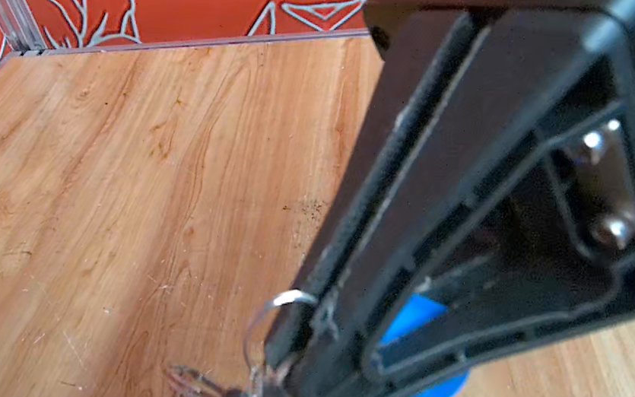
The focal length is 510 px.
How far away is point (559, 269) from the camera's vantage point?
12.0 centimetres

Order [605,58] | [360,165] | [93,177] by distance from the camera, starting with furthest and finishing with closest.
[93,177], [360,165], [605,58]

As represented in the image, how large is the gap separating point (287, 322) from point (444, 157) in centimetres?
4.2

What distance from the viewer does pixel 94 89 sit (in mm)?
553

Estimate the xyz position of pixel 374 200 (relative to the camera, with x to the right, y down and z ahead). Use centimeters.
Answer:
(1.1, 0.0, 10.6)

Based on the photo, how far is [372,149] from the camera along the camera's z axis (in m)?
0.108

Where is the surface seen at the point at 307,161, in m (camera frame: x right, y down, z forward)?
(-0.010, -0.033, 0.444)

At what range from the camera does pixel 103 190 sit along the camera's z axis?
17.47 inches

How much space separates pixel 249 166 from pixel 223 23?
29.7cm

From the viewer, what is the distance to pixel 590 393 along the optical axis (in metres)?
0.311

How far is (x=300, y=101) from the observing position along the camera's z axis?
1.638ft

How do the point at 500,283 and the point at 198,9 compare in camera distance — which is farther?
the point at 198,9

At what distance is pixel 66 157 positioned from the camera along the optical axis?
0.480m

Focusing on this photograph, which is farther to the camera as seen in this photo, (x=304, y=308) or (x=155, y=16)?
(x=155, y=16)

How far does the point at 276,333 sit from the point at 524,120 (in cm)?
5.8

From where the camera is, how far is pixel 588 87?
9.3cm

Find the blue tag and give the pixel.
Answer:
(416, 317)
